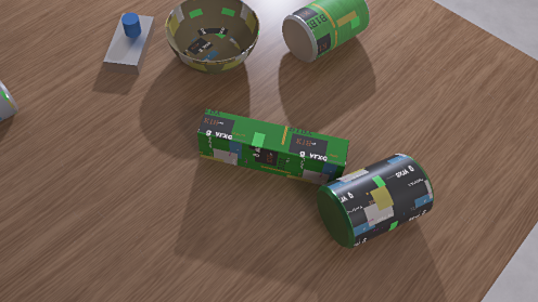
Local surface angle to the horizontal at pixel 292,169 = 90 deg
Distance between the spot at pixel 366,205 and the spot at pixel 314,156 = 8.2 centimetres
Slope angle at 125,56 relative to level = 0 deg
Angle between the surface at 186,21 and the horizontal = 65 deg
